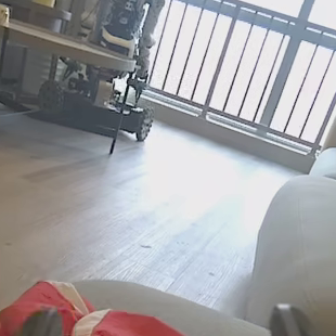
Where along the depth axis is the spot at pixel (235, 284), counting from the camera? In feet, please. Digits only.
4.9
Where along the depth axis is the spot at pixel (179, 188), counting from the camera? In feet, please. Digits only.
7.3
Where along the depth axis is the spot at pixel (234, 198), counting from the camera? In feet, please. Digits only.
7.7
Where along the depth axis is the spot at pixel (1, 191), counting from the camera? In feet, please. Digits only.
5.4
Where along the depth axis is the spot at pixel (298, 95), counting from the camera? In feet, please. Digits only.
11.6
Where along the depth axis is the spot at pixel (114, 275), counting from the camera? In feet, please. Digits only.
4.3
